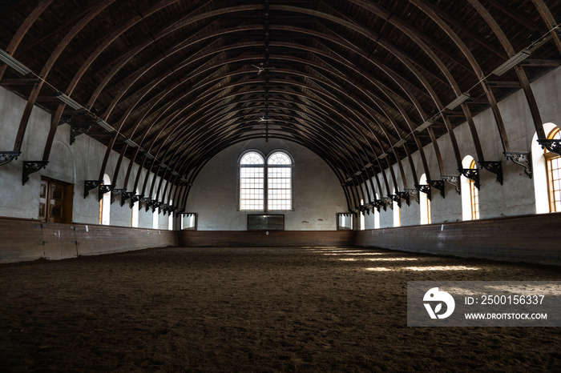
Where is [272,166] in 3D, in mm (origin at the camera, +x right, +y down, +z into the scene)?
(-705, -1818, 35719)

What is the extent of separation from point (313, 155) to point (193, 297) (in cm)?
3146

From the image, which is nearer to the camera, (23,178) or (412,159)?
(23,178)

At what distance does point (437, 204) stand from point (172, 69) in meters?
13.6

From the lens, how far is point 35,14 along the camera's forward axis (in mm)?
9273

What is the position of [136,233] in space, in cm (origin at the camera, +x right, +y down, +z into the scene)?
(-776, 253, 2080)

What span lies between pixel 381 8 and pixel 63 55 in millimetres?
10467

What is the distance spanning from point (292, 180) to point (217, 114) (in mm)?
12337

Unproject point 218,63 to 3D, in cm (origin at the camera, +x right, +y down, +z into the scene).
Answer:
(-281, -556, 1744)

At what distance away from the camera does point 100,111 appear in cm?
1719

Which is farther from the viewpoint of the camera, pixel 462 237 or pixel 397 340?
pixel 462 237

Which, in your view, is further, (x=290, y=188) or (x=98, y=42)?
(x=290, y=188)

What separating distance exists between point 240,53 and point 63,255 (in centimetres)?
1200

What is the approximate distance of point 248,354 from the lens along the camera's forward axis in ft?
9.11

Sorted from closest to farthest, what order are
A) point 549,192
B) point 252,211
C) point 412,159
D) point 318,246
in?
point 549,192 < point 412,159 < point 318,246 < point 252,211

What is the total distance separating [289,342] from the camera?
10.2ft

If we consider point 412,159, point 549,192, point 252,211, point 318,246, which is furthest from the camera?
point 252,211

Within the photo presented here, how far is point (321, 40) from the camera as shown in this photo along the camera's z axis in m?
16.8

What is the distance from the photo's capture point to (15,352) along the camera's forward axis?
9.16ft

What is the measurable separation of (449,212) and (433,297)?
44.5 feet

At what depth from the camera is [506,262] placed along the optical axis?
34.5ft

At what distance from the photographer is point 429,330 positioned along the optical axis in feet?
11.2

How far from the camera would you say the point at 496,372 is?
242cm
